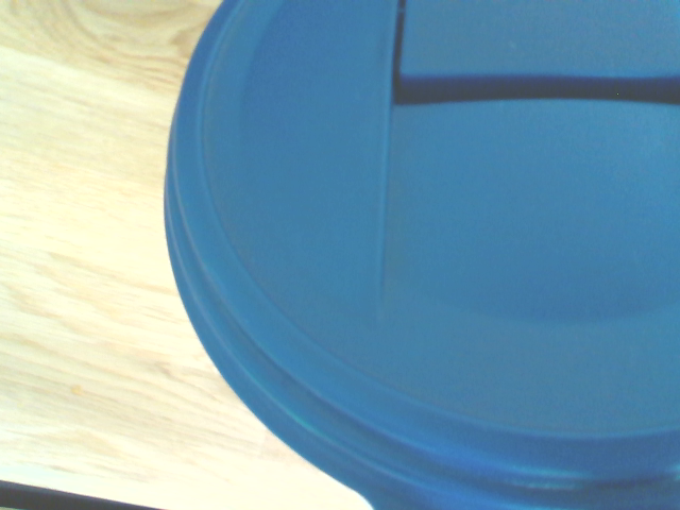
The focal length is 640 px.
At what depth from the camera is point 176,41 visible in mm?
352

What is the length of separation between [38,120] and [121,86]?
0.158ft

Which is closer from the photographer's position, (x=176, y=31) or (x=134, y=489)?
(x=176, y=31)

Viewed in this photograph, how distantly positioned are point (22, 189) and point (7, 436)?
0.151 m

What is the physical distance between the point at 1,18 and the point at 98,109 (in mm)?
65

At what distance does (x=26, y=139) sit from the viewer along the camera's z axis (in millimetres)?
354

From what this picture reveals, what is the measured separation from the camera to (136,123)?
0.359 metres

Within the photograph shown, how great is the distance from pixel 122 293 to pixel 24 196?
7.5 centimetres

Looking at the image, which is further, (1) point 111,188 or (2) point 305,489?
(2) point 305,489

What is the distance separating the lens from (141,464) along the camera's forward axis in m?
0.405

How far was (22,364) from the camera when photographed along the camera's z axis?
1.255 ft

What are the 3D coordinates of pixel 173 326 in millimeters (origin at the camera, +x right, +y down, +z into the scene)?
(-100, 46, 387)

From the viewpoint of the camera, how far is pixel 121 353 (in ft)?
1.269

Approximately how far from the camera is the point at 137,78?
13.91 inches

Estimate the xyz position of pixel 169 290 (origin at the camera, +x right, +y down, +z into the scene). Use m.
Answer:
(-0.101, 0.024, 0.381)

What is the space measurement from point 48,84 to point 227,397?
0.207 metres

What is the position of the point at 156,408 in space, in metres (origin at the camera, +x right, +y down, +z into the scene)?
(-0.113, 0.098, 0.397)

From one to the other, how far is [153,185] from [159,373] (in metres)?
0.114

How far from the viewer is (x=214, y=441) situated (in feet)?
1.333

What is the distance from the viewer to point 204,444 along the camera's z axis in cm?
40.6
